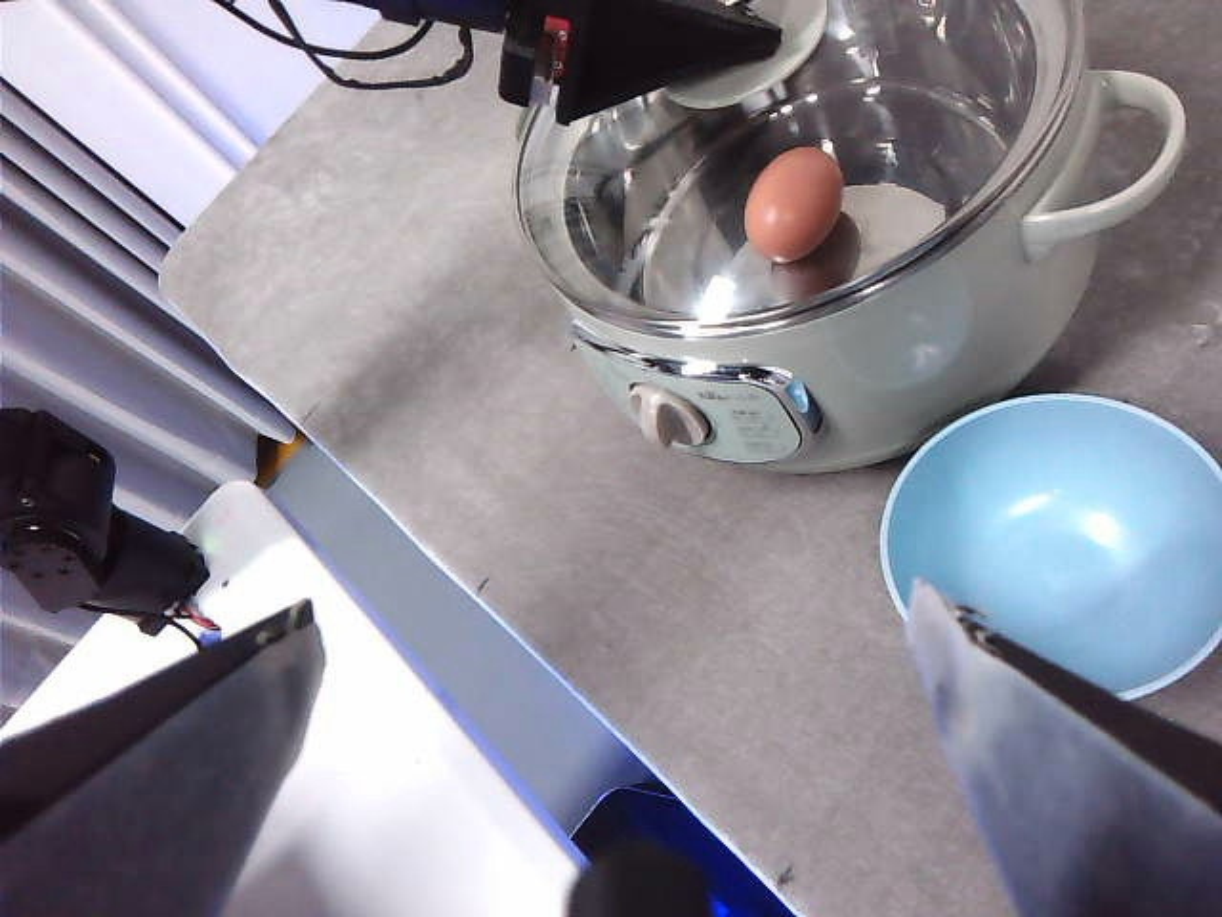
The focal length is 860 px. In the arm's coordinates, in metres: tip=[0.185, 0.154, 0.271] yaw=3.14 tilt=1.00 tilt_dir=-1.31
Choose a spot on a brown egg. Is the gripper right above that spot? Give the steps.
Brown egg: pixel (793, 203)
Where the gripper would land: (868, 866)
Error right in the image ≈ 0.020 m (measured in the arm's xy plane; from this camera angle, the point appears left of the landing spot)
Error up in the image ≈ 0.264 m
Image right, in the arm's axes = (cos(yaw), sin(yaw)) = (cos(3.14), sin(3.14)) = (-1.000, 0.002)
Image up, in the arm's axes = (-sin(yaw), cos(yaw)) = (-0.002, -1.000)
Move = error right * image right + error up * image up = 0.020 * (-1.000, 0.002) + 0.264 * (-0.002, -1.000) = (-0.021, -0.264) m
Target = tip + move = (0.185, 0.154) + (-0.021, -0.264) = (0.164, -0.110) m
Distance to move = sqrt((-0.021)^2 + (-0.264)^2) = 0.265 m
Lined up (within 0.02 m)? 0.265 >= 0.02, so no
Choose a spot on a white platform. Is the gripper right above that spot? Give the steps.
White platform: pixel (384, 767)
Where the gripper would land: (868, 866)
Error right in the image ≈ -0.242 m
Error up in the image ≈ 0.060 m
Image right, in the arm's axes = (cos(yaw), sin(yaw)) = (cos(3.14), sin(3.14)) = (-1.000, 0.002)
Image up, in the arm's axes = (-sin(yaw), cos(yaw)) = (-0.002, -1.000)
Move = error right * image right + error up * image up = -0.242 * (-1.000, 0.002) + 0.060 * (-0.002, -1.000) = (0.242, -0.060) m
Target = tip + move = (0.185, 0.154) + (0.242, -0.060) = (0.427, 0.094) m
Distance to move = sqrt(0.242^2 + (-0.060)^2) = 0.249 m
Lined up (within 0.02 m)? 0.249 >= 0.02, so no
